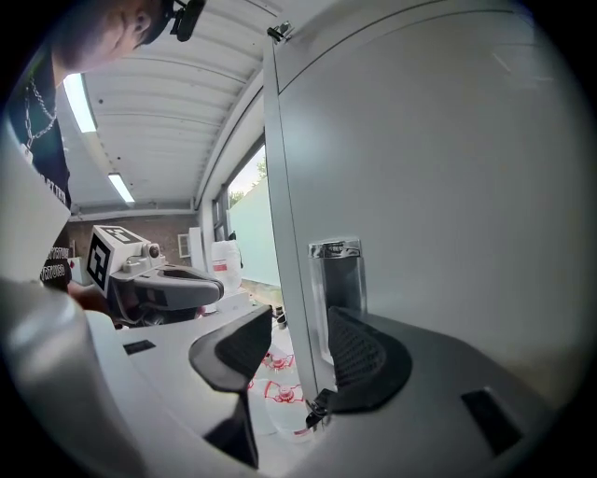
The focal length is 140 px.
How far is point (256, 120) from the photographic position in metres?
1.252

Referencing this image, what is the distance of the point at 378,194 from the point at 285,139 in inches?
4.06

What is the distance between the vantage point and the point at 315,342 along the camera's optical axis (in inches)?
4.14

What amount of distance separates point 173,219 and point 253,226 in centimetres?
337.6

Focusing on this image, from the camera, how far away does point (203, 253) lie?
3.062 meters

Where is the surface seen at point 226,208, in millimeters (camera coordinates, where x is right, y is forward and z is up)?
(-1449, 2551, 568)

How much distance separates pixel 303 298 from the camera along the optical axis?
0.113m

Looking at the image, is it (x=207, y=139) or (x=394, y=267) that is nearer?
(x=394, y=267)

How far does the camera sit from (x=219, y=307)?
3.616 ft

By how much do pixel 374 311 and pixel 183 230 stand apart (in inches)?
189.89

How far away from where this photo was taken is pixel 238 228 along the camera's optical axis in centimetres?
223.3

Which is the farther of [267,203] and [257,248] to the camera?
[257,248]

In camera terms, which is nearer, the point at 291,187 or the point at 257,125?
the point at 291,187

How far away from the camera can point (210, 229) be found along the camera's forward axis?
3142mm

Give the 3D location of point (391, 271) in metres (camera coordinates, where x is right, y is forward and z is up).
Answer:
(0.049, 0.067, -0.018)

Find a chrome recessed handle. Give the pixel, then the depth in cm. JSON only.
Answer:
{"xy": [337, 284], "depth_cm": 9.5}

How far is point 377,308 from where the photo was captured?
0.083m

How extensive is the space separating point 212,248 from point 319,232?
4.715 feet
